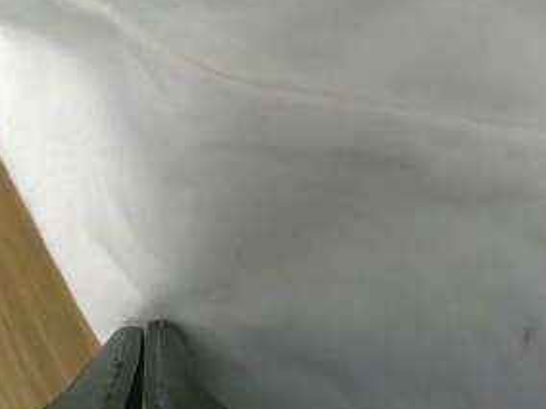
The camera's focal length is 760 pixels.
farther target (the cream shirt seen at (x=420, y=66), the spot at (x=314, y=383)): spot at (x=314, y=383)
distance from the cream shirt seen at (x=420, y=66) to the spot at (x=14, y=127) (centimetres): 10
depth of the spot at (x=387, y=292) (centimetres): 12
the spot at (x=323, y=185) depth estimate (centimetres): 12
